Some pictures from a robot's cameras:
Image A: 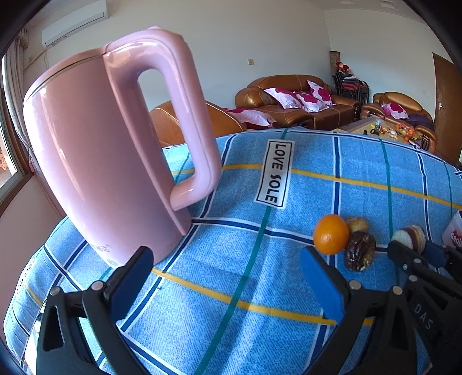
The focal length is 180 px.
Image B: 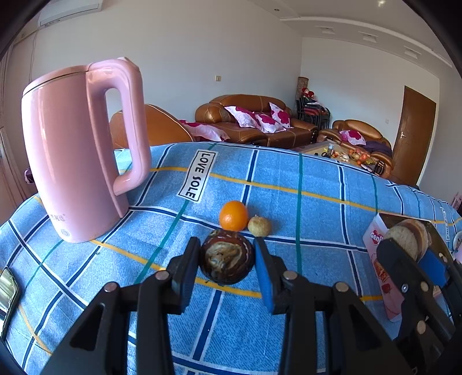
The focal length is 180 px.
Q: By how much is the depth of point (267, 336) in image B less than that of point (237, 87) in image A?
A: 198.7 centimetres
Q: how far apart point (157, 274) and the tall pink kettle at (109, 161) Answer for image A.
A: Approximately 12.2 centimetres
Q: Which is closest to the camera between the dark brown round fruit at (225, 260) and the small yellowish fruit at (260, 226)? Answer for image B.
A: The dark brown round fruit
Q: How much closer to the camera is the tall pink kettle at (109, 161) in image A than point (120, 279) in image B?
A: 2.8 centimetres
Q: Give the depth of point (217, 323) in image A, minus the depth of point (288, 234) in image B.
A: -10.2 centimetres
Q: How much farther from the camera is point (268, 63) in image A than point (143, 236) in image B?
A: 188.3 centimetres
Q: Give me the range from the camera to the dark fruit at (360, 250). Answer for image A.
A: Approximately 11.7 centimetres
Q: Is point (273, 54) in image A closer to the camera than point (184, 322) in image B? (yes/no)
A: No
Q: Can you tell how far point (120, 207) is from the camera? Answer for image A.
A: Approximately 13.4 centimetres
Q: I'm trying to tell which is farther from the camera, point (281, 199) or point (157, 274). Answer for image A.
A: Point (281, 199)
